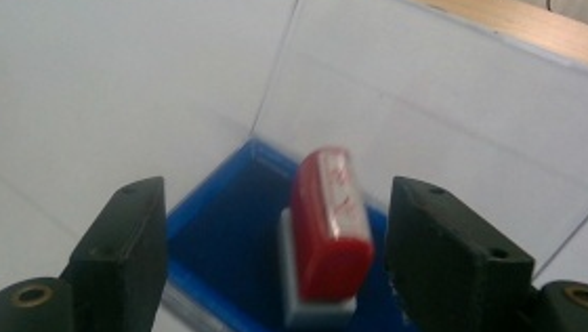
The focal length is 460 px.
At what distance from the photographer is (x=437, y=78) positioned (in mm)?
201

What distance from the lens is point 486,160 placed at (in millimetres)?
212

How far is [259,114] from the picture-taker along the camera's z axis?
25.9 cm

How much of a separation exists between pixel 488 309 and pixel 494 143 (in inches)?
5.78

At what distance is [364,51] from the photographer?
0.671 ft

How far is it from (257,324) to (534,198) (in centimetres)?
13.1

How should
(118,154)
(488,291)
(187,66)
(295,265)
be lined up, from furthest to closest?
1. (187,66)
2. (118,154)
3. (295,265)
4. (488,291)

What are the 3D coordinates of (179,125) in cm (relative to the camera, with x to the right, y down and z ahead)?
(-6.4, -2.3, 24.9)

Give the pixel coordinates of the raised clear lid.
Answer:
(463, 114)

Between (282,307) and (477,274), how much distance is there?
11.3 centimetres

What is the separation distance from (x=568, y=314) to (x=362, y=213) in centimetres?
8.2

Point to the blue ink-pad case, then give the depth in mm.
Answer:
(234,223), 195 mm

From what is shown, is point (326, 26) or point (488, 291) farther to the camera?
point (326, 26)

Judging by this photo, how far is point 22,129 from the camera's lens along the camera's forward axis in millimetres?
231

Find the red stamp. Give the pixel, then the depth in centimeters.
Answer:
(330, 223), 14.4 centimeters

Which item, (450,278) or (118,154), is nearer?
(450,278)

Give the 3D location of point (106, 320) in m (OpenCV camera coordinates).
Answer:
(-0.030, 0.024, 0.068)

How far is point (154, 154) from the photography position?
9.16 inches

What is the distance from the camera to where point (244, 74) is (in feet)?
0.93

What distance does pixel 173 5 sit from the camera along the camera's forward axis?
326 millimetres
